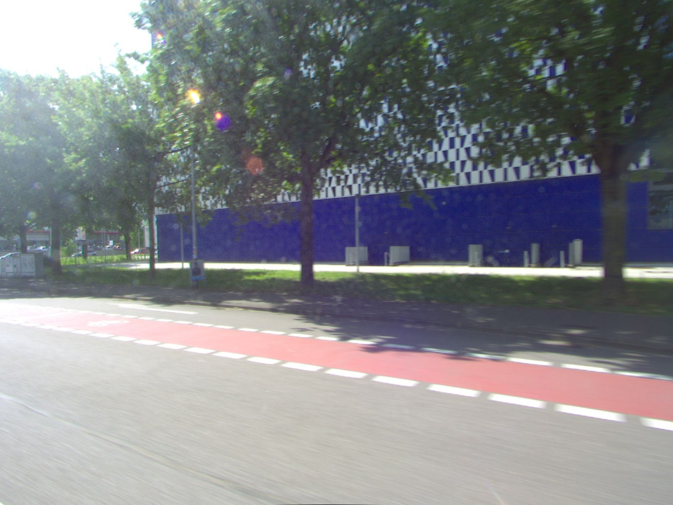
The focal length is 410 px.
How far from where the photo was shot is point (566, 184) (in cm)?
2390

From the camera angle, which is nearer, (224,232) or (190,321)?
(190,321)

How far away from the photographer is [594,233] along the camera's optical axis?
76.3 feet

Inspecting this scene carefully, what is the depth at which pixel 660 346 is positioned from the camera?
7.04 meters

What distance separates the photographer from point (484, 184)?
26.1 meters

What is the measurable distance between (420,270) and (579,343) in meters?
15.1

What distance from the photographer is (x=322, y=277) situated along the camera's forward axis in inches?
827

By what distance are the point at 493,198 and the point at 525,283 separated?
36.4 ft

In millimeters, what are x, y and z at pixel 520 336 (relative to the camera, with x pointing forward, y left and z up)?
(8402, -3703, -1629)

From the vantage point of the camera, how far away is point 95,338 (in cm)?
783

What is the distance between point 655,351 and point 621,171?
571 centimetres

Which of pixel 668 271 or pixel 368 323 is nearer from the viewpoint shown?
pixel 368 323

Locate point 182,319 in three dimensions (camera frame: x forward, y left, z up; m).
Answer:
(10.54, 3.98, -1.66)

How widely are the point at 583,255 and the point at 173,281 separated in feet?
73.0

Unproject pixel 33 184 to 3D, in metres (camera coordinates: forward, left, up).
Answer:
(21.07, 15.74, 3.39)

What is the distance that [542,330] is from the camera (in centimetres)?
845

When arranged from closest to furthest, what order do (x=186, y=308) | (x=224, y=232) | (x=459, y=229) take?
(x=186, y=308)
(x=459, y=229)
(x=224, y=232)

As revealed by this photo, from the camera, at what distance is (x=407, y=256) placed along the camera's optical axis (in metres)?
28.3

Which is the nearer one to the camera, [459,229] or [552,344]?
[552,344]

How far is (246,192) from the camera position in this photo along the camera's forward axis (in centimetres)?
1759

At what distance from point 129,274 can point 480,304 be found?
22954 millimetres

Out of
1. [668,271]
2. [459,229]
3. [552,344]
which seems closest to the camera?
[552,344]

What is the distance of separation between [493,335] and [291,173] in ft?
40.4
